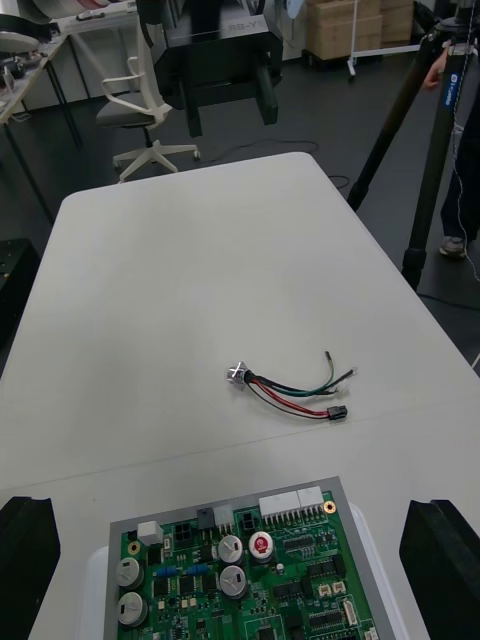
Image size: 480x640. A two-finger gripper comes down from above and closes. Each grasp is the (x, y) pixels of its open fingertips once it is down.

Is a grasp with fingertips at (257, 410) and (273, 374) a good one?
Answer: Yes

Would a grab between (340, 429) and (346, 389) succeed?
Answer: No

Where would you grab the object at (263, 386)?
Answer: [[278, 412], [292, 385]]

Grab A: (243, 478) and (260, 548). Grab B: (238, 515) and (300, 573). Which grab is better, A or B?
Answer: B

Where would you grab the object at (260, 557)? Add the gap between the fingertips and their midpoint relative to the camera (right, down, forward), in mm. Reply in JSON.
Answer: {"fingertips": [[254, 528], [267, 574]], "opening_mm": 32, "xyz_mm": [19, 169, 286]}

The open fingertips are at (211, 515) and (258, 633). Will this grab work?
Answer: Yes

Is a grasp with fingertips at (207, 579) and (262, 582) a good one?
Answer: Yes

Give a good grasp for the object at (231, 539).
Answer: [[226, 527], [244, 614]]

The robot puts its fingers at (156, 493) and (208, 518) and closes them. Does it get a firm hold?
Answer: No

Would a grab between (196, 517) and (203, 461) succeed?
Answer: No

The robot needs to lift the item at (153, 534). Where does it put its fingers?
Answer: [[132, 526], [172, 544]]

